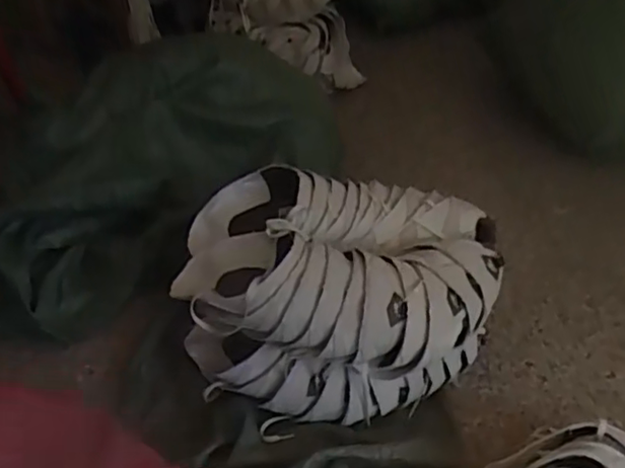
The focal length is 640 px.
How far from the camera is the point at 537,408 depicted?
99.3 cm

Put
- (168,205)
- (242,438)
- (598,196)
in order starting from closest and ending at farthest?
(242,438) < (168,205) < (598,196)

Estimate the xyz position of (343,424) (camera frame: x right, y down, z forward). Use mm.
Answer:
(47, 286, 959)

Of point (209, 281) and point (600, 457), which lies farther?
point (209, 281)

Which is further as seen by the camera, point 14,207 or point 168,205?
point 14,207

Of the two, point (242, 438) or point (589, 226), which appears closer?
point (242, 438)

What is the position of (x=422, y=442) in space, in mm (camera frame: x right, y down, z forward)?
(154, 291, 889)

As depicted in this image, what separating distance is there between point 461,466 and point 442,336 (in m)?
0.20

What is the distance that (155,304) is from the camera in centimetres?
120.2

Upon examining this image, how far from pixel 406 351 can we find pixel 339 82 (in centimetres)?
127.0

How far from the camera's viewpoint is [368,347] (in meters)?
0.87

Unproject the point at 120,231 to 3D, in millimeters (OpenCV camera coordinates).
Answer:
(-369, -5, 1260)

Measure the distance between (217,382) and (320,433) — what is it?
17.4 centimetres

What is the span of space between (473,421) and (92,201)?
2.731 ft

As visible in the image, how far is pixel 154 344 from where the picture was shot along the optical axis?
1192 millimetres

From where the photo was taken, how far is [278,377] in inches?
37.28

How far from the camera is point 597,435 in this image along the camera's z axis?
2.681 feet

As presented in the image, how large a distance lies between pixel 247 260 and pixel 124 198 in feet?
1.35

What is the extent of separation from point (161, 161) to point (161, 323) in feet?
0.98

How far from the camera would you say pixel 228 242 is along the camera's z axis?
3.302 feet

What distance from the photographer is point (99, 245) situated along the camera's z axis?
4.137ft

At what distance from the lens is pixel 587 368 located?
42.10 inches

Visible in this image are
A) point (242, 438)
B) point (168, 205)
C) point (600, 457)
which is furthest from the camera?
point (168, 205)
